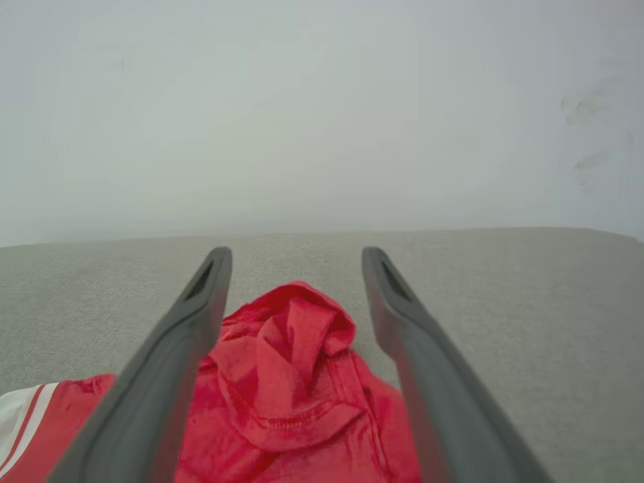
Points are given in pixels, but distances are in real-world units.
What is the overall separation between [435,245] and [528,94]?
0.298 m

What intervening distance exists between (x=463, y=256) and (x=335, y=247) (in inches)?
5.83

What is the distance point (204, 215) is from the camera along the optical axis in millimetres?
668

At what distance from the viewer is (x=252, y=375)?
21.8cm

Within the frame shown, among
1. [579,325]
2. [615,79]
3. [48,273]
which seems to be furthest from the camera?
[615,79]

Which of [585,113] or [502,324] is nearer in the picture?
[502,324]

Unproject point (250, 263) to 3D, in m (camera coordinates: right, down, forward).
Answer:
(-0.088, 0.027, 0.396)

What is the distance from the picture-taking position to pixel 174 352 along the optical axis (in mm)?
69

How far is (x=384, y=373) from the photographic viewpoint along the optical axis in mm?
252

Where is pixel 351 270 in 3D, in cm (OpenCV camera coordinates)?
(3.2, 3.2, 36.9)

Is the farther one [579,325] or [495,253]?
[495,253]

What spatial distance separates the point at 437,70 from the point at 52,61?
0.660 metres

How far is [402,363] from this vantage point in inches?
3.16

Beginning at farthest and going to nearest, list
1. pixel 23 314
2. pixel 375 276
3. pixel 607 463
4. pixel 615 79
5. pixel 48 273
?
pixel 615 79 > pixel 48 273 > pixel 23 314 > pixel 607 463 > pixel 375 276

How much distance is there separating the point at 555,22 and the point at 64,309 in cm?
73.1

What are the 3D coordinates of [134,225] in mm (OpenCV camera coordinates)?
(-422, -38, 700)

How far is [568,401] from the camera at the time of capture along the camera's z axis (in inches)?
9.04

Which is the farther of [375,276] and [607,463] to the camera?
[607,463]

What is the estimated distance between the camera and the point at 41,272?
1.408ft

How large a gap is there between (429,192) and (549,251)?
24.4 cm

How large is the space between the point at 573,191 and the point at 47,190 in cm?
105.1

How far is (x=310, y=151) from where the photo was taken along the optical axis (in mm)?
578

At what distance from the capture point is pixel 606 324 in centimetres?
28.6
